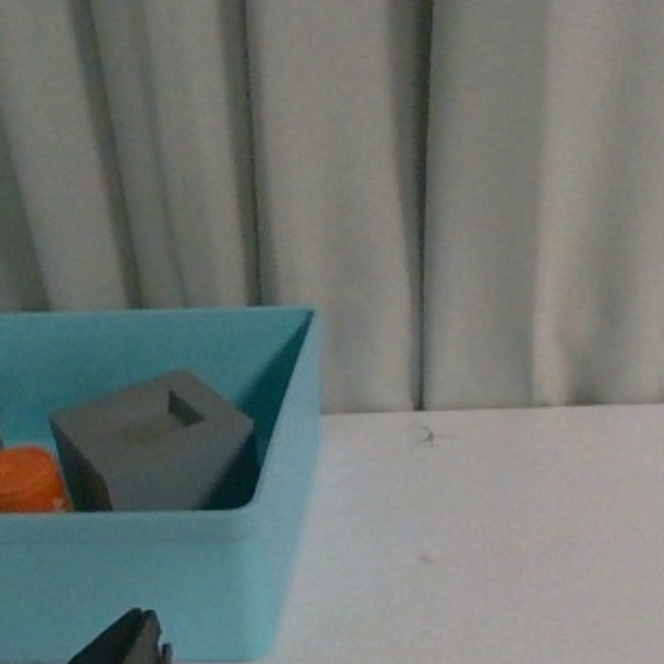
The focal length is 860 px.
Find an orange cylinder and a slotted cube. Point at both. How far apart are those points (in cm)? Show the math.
Orange cylinder: at (14, 479), depth ≈ 46.2 cm
Slotted cube: at (163, 444), depth ≈ 48.2 cm
Offset in the image plane ≈ 7.7 cm
Depth offset = 48.2 − 46.2 = 2.0 cm
Total distance = √(offset in the image plane² + depth offset²) = √(7.7² + 2.0²) = 8.0 cm
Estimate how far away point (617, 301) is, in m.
0.63
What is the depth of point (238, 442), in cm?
49.7
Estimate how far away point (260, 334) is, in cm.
59.8
